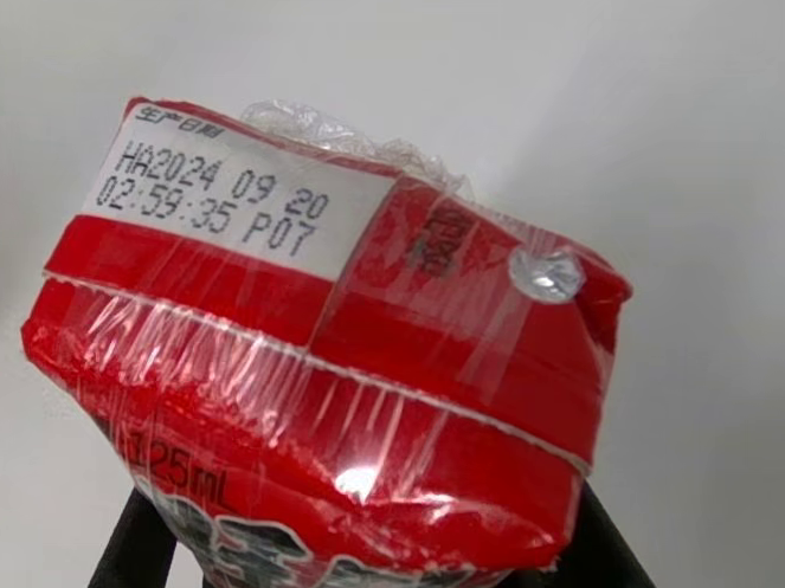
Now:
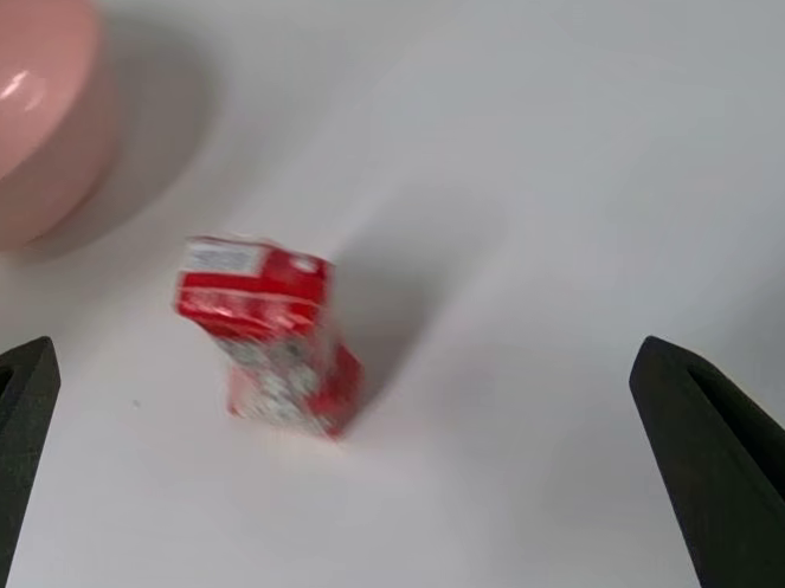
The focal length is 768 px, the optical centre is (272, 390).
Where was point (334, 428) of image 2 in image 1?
out of view
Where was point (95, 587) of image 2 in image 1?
out of view
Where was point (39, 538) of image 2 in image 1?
out of view
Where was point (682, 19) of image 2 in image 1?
[565, 27]
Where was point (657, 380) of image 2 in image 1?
on the gripper
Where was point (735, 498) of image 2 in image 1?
on the gripper
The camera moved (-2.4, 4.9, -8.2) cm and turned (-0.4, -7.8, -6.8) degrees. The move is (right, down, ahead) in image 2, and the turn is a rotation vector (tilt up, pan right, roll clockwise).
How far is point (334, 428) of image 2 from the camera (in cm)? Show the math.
Match in image 1: out of view, so can't triangulate
Estimated depth ≈ 30.0 cm
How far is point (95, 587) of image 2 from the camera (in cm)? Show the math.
Match in image 1: out of view, so can't triangulate
Estimated depth ≈ 30.0 cm
